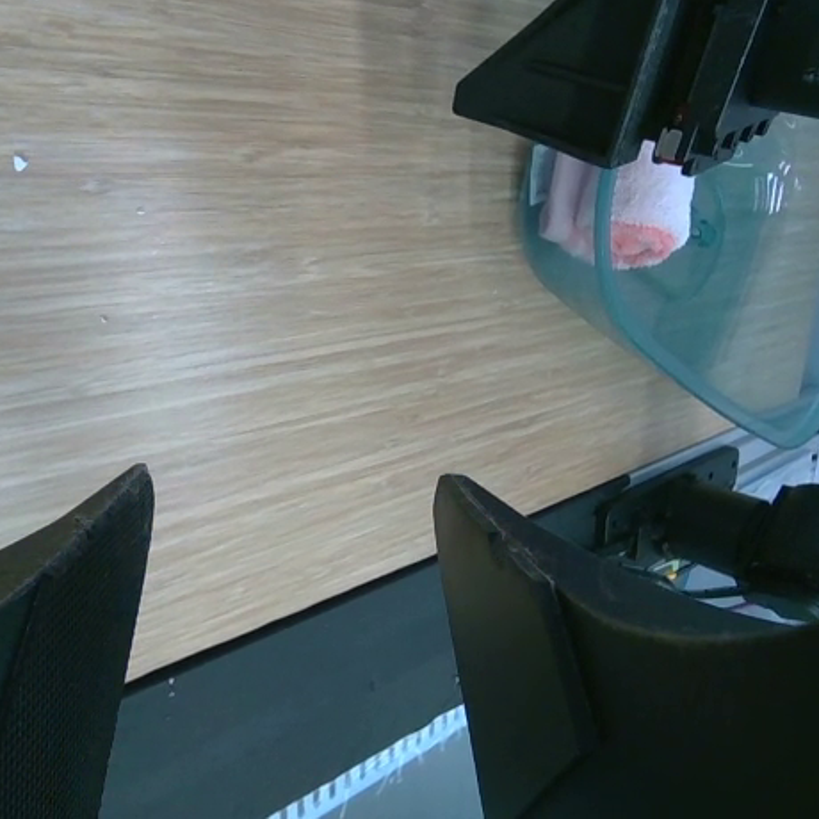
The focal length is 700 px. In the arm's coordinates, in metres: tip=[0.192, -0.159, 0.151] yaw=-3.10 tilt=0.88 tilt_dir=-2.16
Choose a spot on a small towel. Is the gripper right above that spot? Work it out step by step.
Small towel: at (652, 214)
Going straight down, the gripper lands at: (82, 381)
Gap right in the image ≈ 0.273 m
Gap up in the image ≈ 0.067 m
Image right, in the arm's axes = (cos(yaw), sin(yaw)) = (cos(-3.10), sin(-3.10)) = (-0.999, -0.042)
Image up, in the arm's axes = (-sin(yaw), cos(yaw)) = (0.042, -0.999)
Move = gap right × image right + gap up × image up = 0.273 × (-0.999, -0.042) + 0.067 × (0.042, -0.999) = (-0.270, -0.078) m
Goal = tip + move = (0.192, -0.159) + (-0.270, -0.078) = (-0.078, -0.237) m
Distance to move = √((-0.270)² + (-0.078)²) = 0.281 m
Lined up (within 0.02 m)? 0.281 ≥ 0.02, so no
